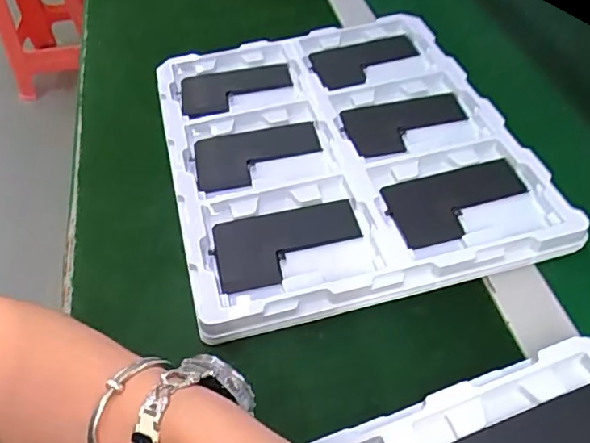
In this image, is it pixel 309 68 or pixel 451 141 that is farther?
pixel 309 68

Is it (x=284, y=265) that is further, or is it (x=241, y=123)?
(x=241, y=123)

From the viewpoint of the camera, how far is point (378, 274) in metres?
0.363

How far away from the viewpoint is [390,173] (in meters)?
0.431

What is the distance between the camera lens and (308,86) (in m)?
0.503

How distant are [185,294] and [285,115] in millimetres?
188

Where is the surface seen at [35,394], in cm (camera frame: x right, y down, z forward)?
(-13.5, 9.1, 28.0)

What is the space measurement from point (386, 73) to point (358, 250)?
21.4cm

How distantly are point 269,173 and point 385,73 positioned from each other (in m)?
0.166

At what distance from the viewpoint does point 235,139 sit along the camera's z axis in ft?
1.568

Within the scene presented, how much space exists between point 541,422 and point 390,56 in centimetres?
36.8

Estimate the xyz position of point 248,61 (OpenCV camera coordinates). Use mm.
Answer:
(-47, -161, 544)

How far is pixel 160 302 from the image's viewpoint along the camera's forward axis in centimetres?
39.8

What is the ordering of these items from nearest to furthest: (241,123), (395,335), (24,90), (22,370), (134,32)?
1. (22,370)
2. (395,335)
3. (241,123)
4. (134,32)
5. (24,90)

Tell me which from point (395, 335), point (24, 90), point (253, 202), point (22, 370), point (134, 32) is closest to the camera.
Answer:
point (22, 370)

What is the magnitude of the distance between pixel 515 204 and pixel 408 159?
0.287 ft

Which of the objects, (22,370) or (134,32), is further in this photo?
(134,32)

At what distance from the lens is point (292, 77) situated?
520 mm

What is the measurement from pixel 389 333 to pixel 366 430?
0.251 ft

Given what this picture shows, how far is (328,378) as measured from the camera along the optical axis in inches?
13.30

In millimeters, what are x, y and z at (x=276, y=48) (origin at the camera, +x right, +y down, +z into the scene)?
(-19, -177, 552)

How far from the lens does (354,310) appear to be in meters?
0.371

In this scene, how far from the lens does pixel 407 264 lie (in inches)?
14.59
